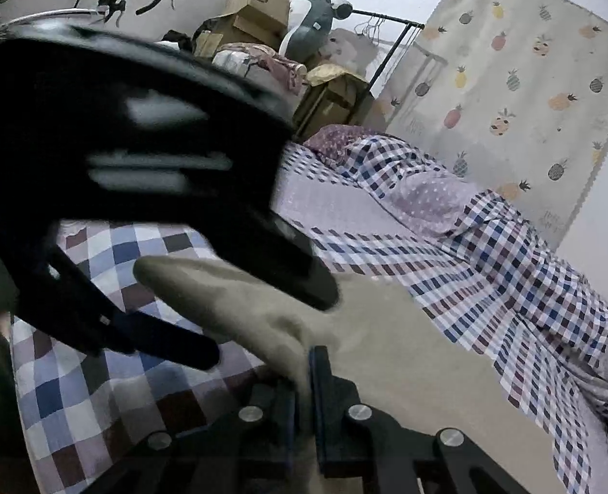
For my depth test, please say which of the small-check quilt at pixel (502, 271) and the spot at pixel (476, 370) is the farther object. The small-check quilt at pixel (502, 271) is more distant.
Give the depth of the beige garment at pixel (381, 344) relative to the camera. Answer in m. Roughly 0.257 metres from the viewpoint.
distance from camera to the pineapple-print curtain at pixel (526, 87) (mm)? About 987 millimetres.
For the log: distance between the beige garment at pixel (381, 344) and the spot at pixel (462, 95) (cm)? That's roughly 147.7 centimetres.
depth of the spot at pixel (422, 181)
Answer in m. About 0.900 metres.
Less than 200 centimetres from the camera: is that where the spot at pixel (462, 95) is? yep
